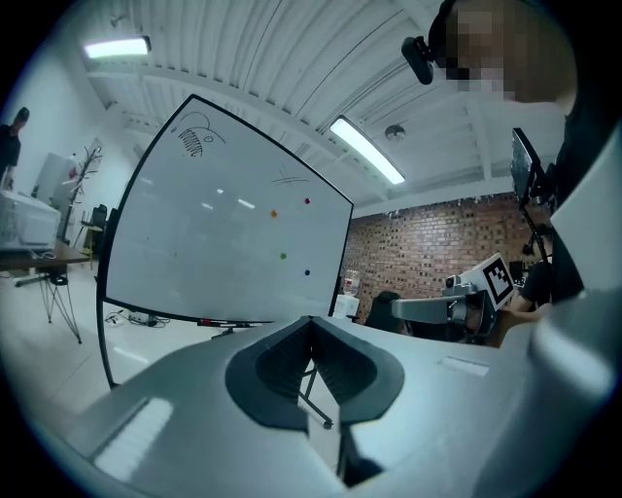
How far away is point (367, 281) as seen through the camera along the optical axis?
2470 millimetres

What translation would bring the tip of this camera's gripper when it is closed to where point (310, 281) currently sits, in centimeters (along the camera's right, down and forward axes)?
(-1.3, 15.2, 74.2)

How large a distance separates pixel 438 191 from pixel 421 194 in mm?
293

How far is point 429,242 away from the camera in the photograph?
177.1 centimetres

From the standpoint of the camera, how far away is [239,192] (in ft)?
1.856

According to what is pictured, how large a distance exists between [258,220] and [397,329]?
220.0cm

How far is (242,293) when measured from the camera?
591mm

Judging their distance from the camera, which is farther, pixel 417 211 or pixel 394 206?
pixel 394 206

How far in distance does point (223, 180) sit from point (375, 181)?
2.605 metres

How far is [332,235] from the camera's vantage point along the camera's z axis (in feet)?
3.165

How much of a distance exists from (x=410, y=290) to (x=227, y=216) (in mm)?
2283

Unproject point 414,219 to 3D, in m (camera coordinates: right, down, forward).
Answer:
(1.640, -0.440, 2.043)

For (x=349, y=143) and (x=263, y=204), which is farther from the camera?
(x=349, y=143)

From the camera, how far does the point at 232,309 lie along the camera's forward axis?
0.562 metres

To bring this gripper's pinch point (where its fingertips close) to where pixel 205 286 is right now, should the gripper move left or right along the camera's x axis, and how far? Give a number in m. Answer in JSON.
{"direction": "left", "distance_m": 0.420}

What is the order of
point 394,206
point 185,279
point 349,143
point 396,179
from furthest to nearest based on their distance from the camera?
point 394,206 > point 396,179 > point 349,143 > point 185,279

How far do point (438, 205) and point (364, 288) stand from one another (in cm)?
180.1

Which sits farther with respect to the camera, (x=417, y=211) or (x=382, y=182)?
(x=382, y=182)

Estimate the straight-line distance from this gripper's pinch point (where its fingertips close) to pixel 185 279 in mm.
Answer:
584

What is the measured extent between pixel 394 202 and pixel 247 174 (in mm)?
2636

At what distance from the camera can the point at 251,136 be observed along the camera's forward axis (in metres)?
0.567

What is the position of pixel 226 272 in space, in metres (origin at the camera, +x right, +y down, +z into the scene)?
(-0.345, 0.106, 0.548)

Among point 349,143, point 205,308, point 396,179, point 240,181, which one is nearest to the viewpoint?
point 205,308

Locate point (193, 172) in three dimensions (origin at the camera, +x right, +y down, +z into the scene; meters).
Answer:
(-0.449, -0.284, 0.437)

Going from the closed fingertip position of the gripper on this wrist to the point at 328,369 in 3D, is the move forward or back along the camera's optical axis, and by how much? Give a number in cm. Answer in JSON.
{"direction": "back", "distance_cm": 3.3}

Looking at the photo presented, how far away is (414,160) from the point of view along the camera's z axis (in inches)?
66.46

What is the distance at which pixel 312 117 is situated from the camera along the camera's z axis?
1.498 metres
